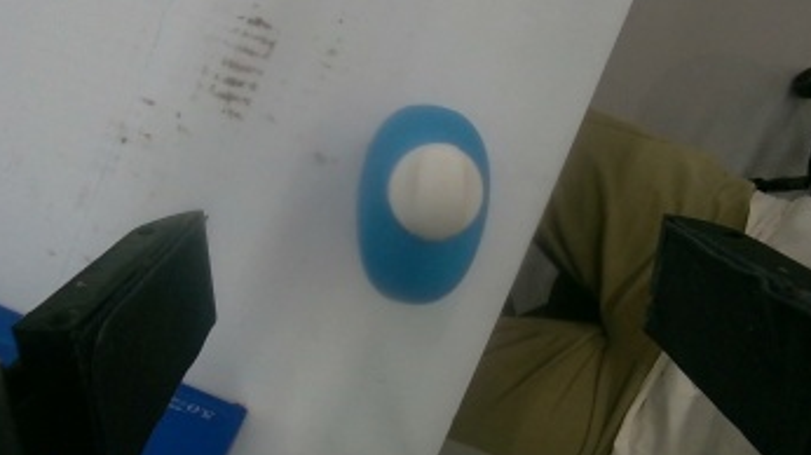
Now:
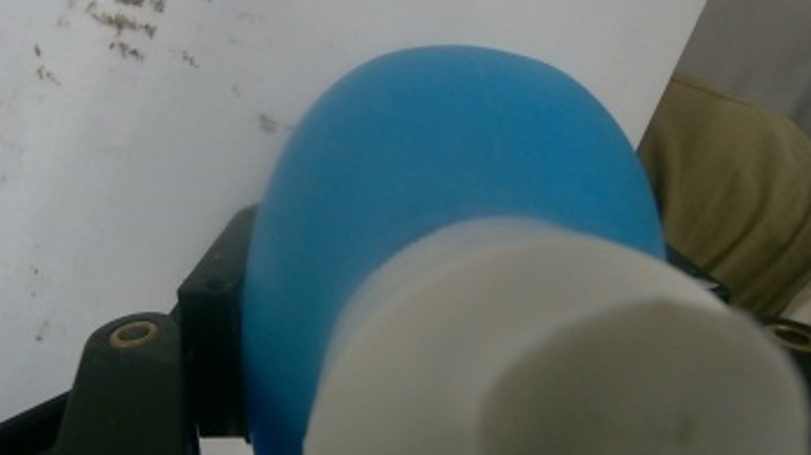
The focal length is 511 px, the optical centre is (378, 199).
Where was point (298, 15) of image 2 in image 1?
[339, 90]
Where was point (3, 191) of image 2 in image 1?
[153, 201]
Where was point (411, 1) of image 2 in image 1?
[409, 80]
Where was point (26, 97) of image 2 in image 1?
[170, 143]
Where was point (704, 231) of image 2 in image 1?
[637, 237]
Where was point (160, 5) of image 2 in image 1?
[254, 86]
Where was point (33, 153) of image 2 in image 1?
[173, 178]
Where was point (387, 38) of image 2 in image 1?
[394, 104]
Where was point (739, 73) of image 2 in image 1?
[705, 115]
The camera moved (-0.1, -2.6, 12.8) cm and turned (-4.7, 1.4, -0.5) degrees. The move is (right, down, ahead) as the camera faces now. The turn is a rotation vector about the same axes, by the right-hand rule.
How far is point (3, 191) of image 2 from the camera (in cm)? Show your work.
Match in image 1: (153, 201)
Lens distortion: small
Without the rotation = (153, 201) rotated by (4.7, -1.4, 0.5) degrees = (137, 157)
Disparity in x = 137 − 3 = 134 px
Pixels from centre = 137 − 378 = -241 px
Depth = (focal length × move right − pixels from centre × move ahead) ÷ disparity = (511 × (-0.1) − (-241) × 12.8) ÷ 134 = (-51.1 − (-3084.8)) ÷ 134 = 3033.7 ÷ 134 = 22.6 cm
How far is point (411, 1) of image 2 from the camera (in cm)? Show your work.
Match in image 1: (409, 80)
Lens distortion: small
Without the rotation = (409, 80) rotated by (4.7, -1.4, 0.5) degrees = (398, 35)
Disparity in y = 35 − 1 = 34 px
Pixels from centre = 35 − 199 = -164 px
Depth = (focal length × move down − pixels from centre × move ahead) ÷ disparity = (511 × (-2.6) − (-164) × 12.8) ÷ 34 = (-1328.6 − (-2099.2)) ÷ 34 = 770.6 ÷ 34 = 22.7 cm
